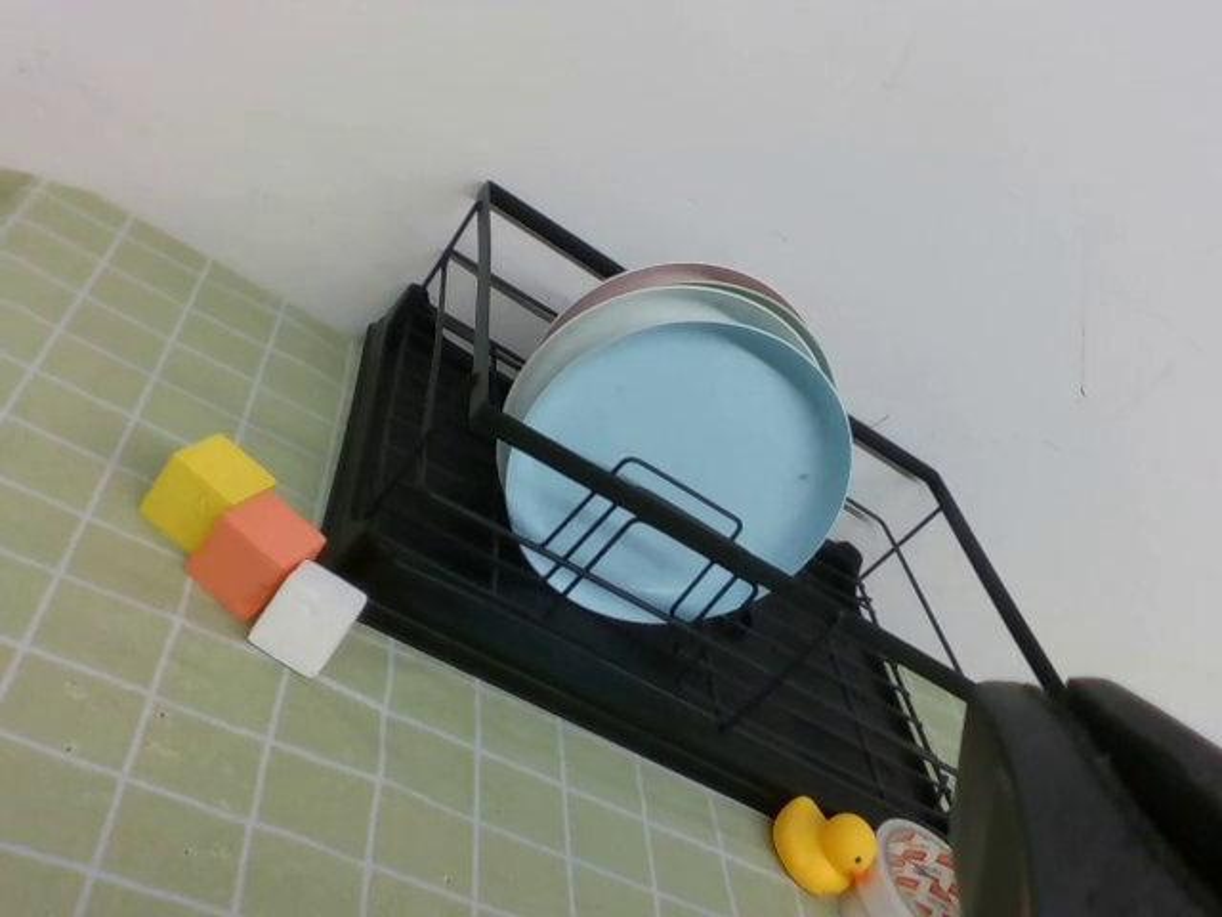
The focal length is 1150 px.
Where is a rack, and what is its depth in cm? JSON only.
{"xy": [760, 734], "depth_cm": 66.4}
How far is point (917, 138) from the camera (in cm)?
73.4
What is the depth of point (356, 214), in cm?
73.1
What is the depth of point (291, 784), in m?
0.457
